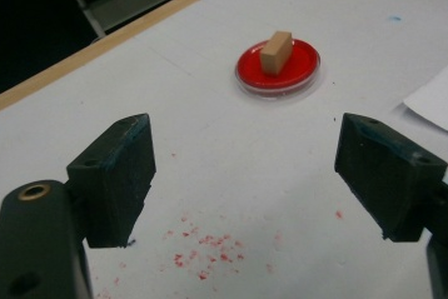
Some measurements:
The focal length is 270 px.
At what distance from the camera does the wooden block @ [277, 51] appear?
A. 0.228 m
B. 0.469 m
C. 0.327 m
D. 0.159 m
A
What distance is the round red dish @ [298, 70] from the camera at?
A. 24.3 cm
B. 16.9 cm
A
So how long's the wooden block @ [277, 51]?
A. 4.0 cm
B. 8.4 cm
A
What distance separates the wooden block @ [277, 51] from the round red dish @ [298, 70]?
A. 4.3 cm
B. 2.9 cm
B
